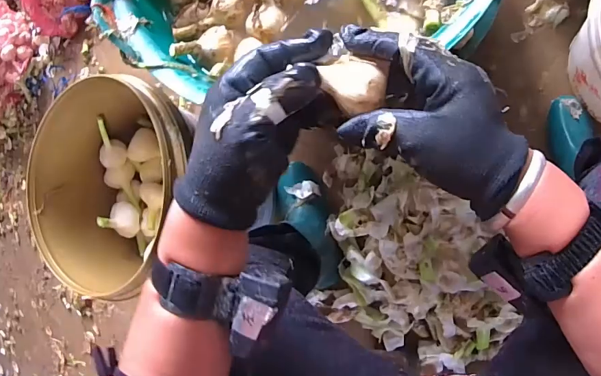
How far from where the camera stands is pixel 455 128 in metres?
0.23

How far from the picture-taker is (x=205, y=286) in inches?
11.29

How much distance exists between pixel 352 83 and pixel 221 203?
11.8cm

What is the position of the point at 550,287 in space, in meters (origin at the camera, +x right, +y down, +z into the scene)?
(0.154, 0.069, 0.227)

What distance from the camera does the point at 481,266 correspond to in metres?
0.29

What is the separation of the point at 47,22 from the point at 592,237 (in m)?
1.32

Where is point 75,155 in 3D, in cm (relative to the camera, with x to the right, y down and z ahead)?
(-36.6, -3.9, 61.6)

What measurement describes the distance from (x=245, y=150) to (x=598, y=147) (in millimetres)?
484

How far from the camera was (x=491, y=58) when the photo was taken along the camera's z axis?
678mm

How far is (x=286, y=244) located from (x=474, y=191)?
387 mm

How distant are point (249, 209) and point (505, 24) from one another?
0.63 m

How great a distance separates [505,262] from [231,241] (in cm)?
19.8

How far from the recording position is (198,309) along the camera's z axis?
0.928 feet

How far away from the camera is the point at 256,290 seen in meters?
0.28

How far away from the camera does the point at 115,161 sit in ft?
2.23

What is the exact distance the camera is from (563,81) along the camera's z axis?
0.64 m

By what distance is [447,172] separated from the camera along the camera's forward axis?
0.774 ft

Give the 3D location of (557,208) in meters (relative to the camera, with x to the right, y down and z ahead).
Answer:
(0.148, 0.018, 0.214)
